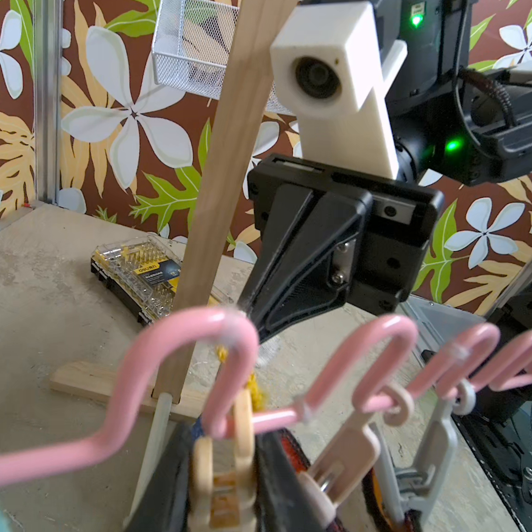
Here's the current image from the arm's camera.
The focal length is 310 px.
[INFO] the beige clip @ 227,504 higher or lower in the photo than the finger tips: lower
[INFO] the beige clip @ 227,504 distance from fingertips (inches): 0.8
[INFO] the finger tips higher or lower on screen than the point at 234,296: lower
